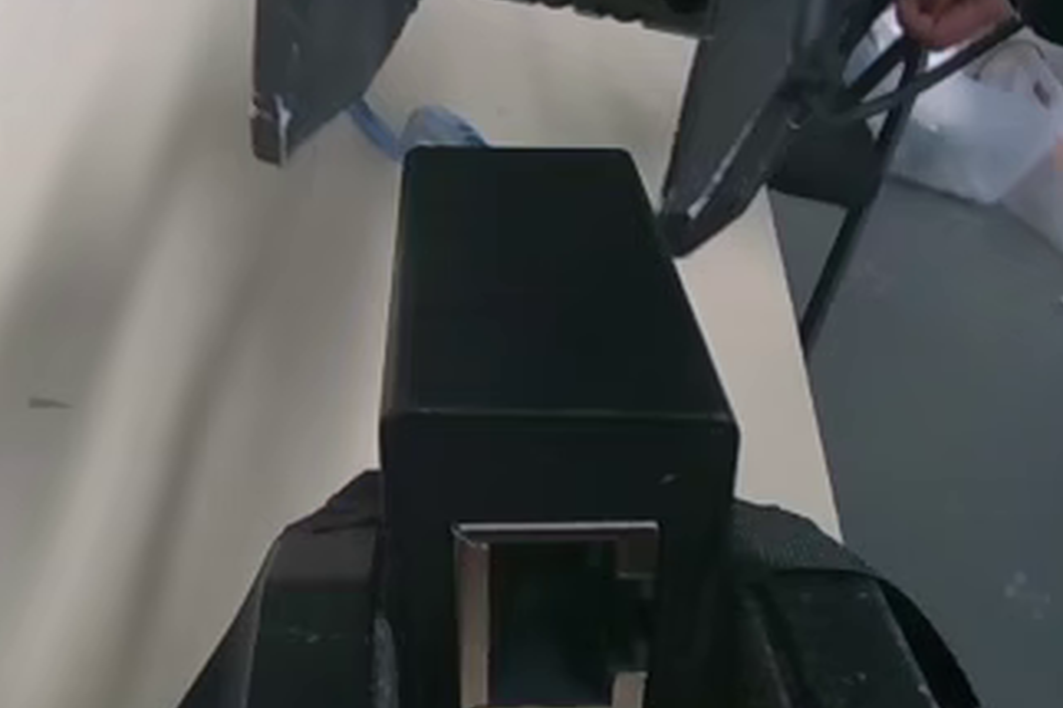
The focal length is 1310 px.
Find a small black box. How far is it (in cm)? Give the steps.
Location: (561, 442)
Opposite edges: (393, 615), (709, 615)
Span in the image = 709 − 393 = 316 px
Physical span ≈ 1.9 cm
Depth = focal length × physical span ÷ span in the image = 1310 × 1.9 ÷ 316 = 7.9 cm
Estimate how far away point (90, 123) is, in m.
0.299
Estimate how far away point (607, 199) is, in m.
0.106
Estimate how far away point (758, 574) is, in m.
0.078
